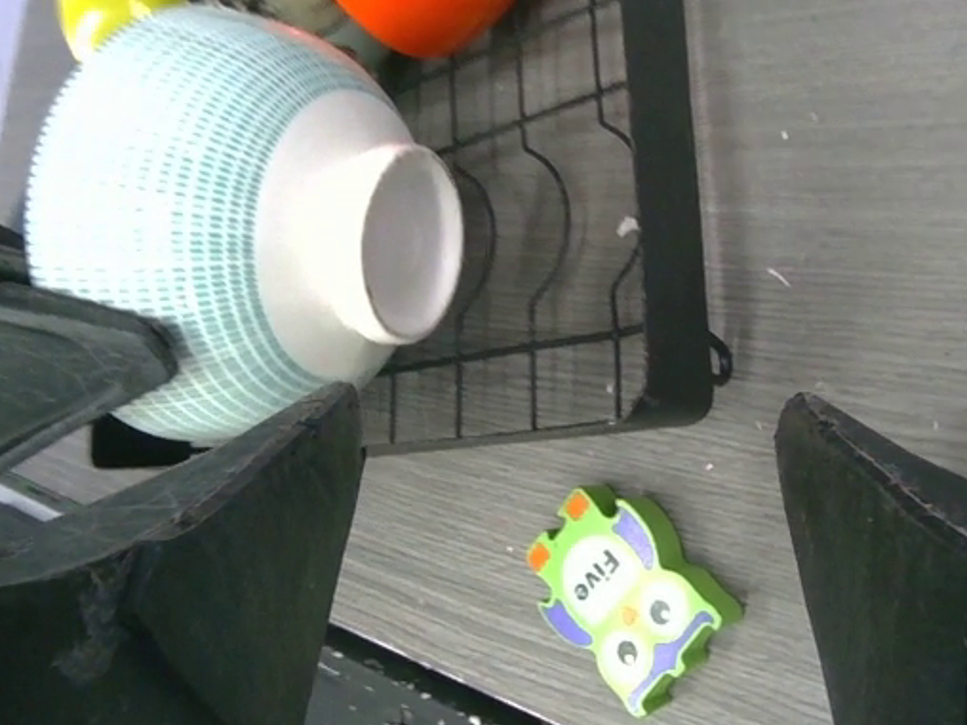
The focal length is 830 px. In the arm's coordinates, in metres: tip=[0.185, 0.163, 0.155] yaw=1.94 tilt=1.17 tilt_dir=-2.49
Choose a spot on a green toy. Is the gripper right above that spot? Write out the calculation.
Green toy: pixel (636, 606)
Going straight down, the gripper lands at: (820, 442)
Error right in the image ≈ -0.060 m
Error up in the image ≈ -0.053 m
Image right, in the arm's axes = (cos(yaw), sin(yaw)) = (cos(1.94), sin(1.94)) = (-0.361, 0.933)
Image up, in the arm's axes = (-sin(yaw), cos(yaw)) = (-0.933, -0.361)
Move = error right * image right + error up * image up = -0.060 * (-0.361, 0.933) + (-0.053) * (-0.933, -0.361) = (0.071, -0.037) m
New position = tip + move = (0.185, 0.163) + (0.071, -0.037) = (0.256, 0.126) m
Distance to move = sqrt(0.071^2 + (-0.037)^2) = 0.080 m
Lined up (within 0.02 m)? 0.080 >= 0.02, so no
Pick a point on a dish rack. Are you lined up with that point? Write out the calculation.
Dish rack: pixel (613, 282)
Going straight down, the gripper lands at: (820, 442)
Error right in the image ≈ -0.064 m
Error up in the image ≈ 0.058 m
Image right, in the arm's axes = (cos(yaw), sin(yaw)) = (cos(1.94), sin(1.94)) = (-0.361, 0.933)
Image up, in the arm's axes = (-sin(yaw), cos(yaw)) = (-0.933, -0.361)
Move = error right * image right + error up * image up = -0.064 * (-0.361, 0.933) + 0.058 * (-0.933, -0.361) = (-0.031, -0.081) m
New position = tip + move = (0.185, 0.163) + (-0.031, -0.081) = (0.154, 0.082) m
Distance to move = sqrt((-0.031)^2 + (-0.081)^2) = 0.087 m
Lined up (within 0.02 m)? 0.087 >= 0.02, so no
